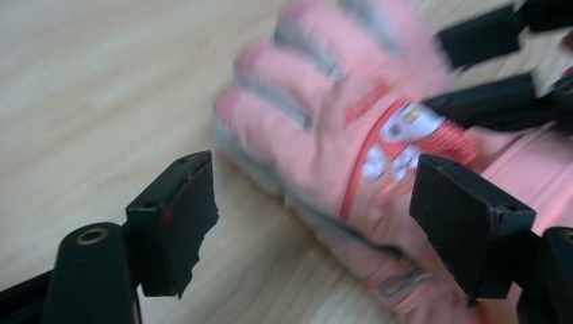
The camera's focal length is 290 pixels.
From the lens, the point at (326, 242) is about 16 centimetres away.
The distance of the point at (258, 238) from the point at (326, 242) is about 4 centimetres.
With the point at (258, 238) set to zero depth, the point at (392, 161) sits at -6 centimetres.
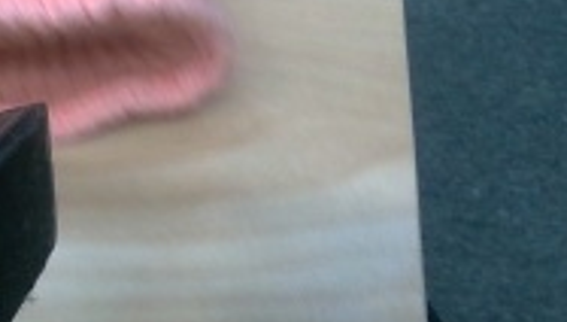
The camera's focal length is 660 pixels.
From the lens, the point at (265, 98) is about 19 centimetres away.
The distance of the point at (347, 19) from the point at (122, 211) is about 10 centimetres.
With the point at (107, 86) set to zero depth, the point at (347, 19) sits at 4 centimetres.
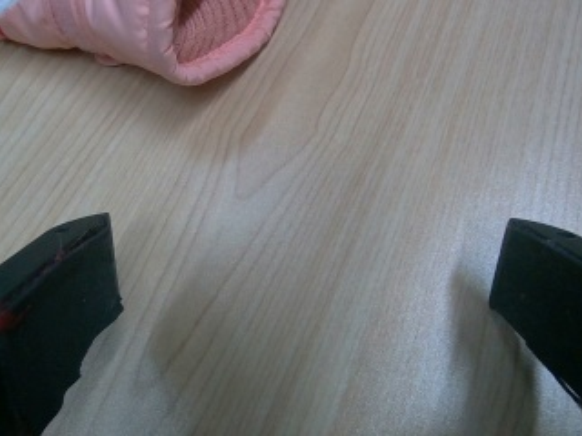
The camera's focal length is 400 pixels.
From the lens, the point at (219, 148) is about 13 centimetres away.
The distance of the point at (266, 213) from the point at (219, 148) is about 3 centimetres.
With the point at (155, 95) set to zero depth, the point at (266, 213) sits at -3 centimetres.
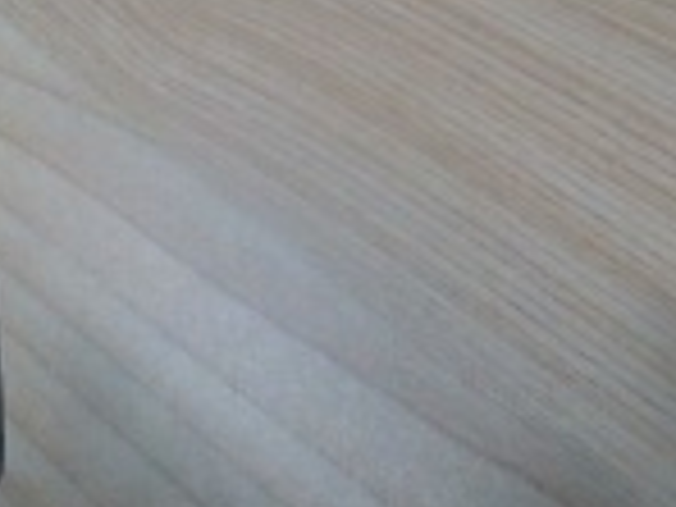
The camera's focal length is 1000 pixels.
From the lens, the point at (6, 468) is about 11 centimetres away.
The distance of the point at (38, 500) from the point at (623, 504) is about 7 centimetres.
